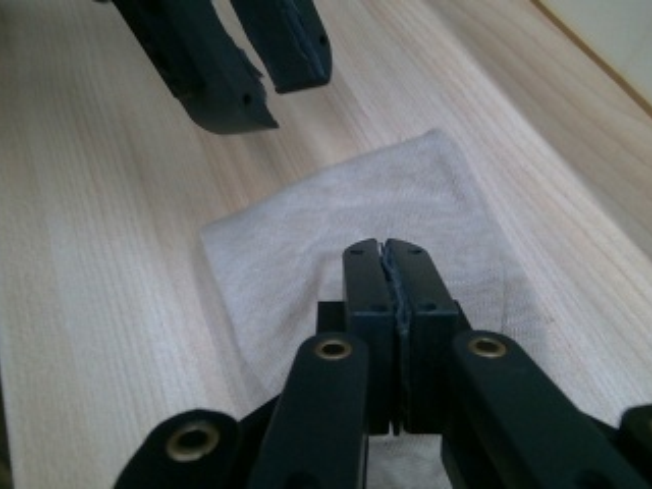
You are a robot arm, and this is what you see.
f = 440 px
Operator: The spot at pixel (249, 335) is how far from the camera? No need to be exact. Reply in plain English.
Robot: The spot at pixel (249, 335) has a depth from the camera of 14cm.
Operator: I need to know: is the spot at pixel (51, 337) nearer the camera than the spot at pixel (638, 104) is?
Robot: Yes
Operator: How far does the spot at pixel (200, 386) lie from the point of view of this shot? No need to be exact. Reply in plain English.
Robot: From where the picture was taken, the spot at pixel (200, 386) is about 13cm away.
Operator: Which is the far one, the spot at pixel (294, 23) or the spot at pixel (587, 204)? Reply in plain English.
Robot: Of the spot at pixel (294, 23) and the spot at pixel (587, 204), the one with the larger depth is the spot at pixel (587, 204).
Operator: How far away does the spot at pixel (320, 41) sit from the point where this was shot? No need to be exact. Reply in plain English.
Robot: From the viewpoint of this photo, the spot at pixel (320, 41) is 13cm away.
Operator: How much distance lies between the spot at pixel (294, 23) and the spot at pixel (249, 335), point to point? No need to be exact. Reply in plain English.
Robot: The 3D distance between the spot at pixel (294, 23) and the spot at pixel (249, 335) comes to 9cm.
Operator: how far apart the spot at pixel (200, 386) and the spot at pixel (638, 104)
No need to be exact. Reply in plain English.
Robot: The 3D distance between the spot at pixel (200, 386) and the spot at pixel (638, 104) comes to 19cm.
